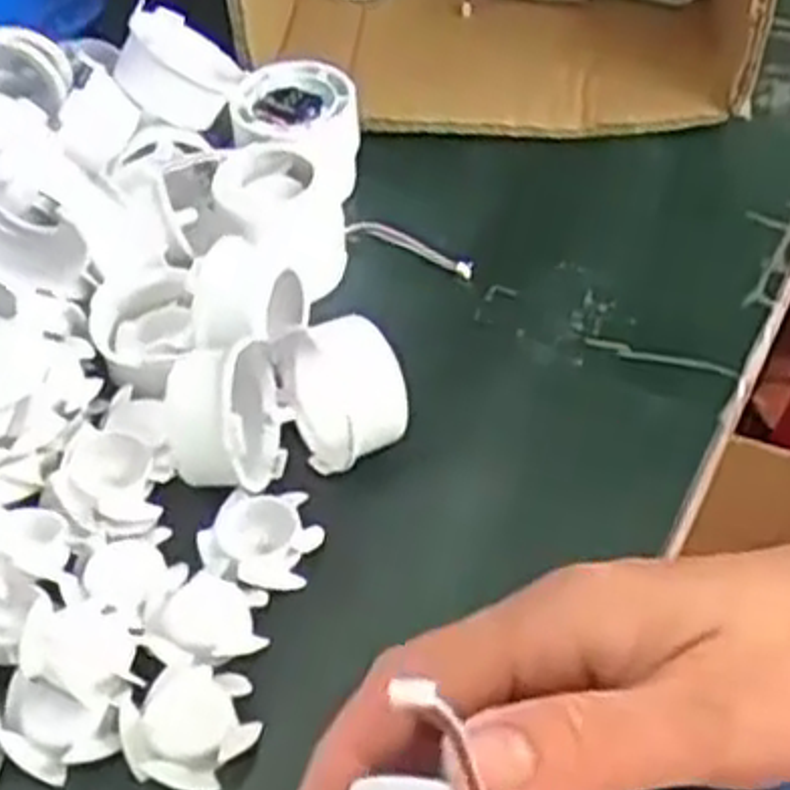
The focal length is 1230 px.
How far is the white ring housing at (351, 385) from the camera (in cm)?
45.1
